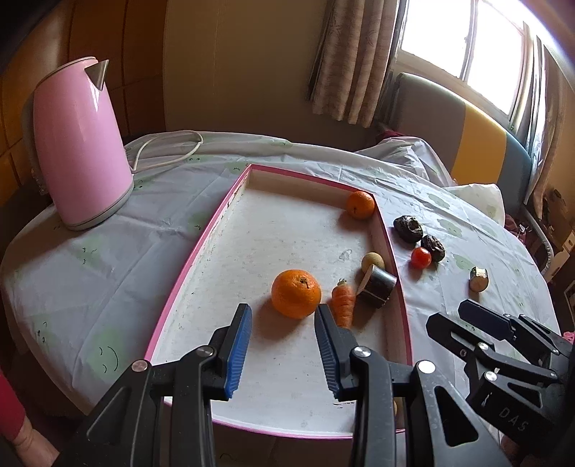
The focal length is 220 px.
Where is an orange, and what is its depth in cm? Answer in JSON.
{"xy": [296, 294], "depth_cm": 16.2}
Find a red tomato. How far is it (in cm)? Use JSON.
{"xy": [420, 255], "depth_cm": 24.1}
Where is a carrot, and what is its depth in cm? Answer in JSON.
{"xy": [342, 294], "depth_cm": 18.3}
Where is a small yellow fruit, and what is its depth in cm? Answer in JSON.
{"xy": [372, 258], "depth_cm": 21.6}
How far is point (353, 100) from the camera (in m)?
0.821
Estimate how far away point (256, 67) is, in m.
0.933
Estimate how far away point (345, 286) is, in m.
0.189
